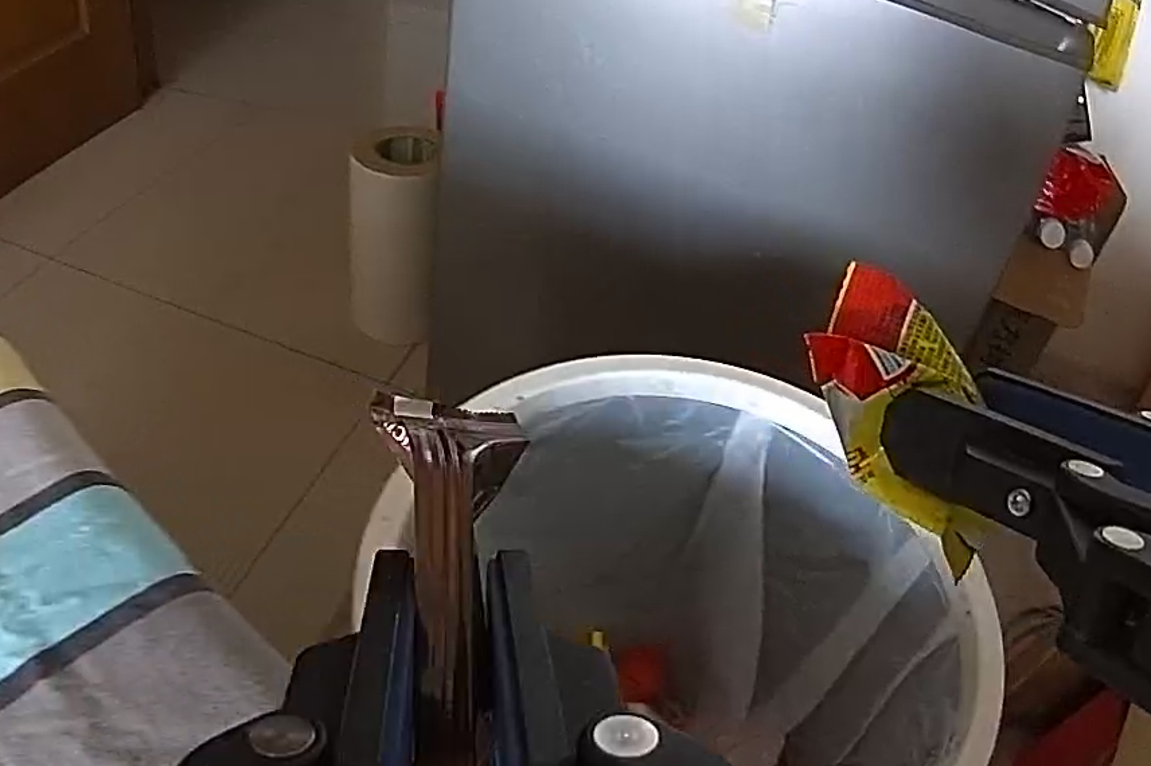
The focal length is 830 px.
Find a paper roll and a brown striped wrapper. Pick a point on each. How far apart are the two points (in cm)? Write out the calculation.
Paper roll: pixel (395, 241), depth ≈ 95.5 cm
Brown striped wrapper: pixel (445, 496), depth ≈ 11.9 cm
Gap in the image plane ≈ 17.3 cm
Depth gap = 95.5 − 11.9 = 83.6 cm
Straight-line distance = √(gap in the image plane² + depth gap²) = √(17.3² + 83.6²) = 85.4 cm
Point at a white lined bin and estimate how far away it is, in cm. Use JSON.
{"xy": [987, 630], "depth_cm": 25.3}
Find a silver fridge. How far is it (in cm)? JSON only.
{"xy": [738, 93], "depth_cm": 54.3}
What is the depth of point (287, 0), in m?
2.110
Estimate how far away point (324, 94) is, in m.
1.639
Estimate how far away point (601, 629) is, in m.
0.412
